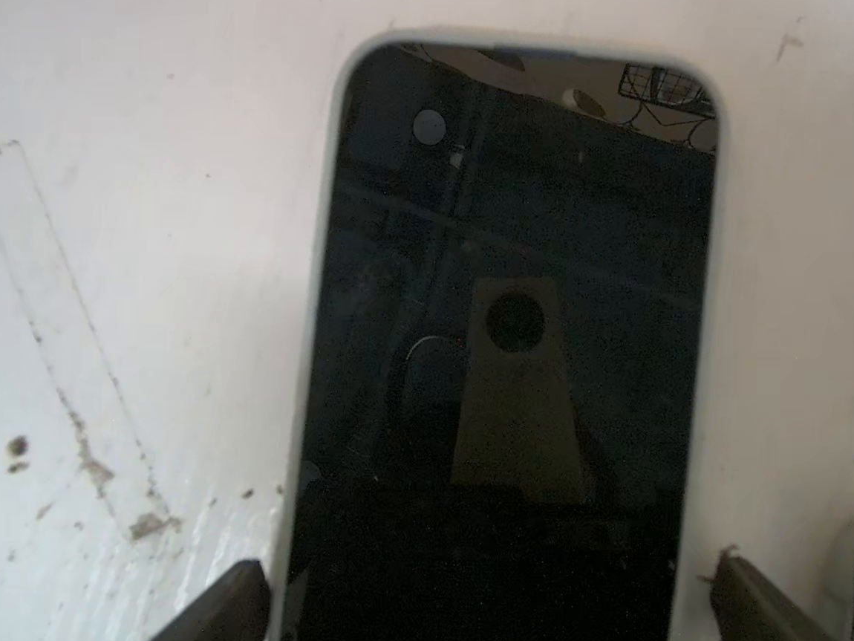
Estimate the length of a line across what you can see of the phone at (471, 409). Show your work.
Real size ≈ 7.0 cm
Edge pixels: (307, 393), (690, 432)
Apparent size = √((690 − 307)² + (432 − 393)²) = 385 px
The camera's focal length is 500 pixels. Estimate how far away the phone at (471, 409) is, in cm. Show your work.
Depth = focal length × real size / apparent size = 500 × 7.0 / 385 = 9.1 cm
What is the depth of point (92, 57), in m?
0.107
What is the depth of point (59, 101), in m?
0.107
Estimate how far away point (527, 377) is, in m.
0.092
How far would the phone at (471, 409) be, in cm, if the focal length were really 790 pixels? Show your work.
Depth = focal length × real size / apparent size = 790 × 7.0 / 385 = 14.4 cm
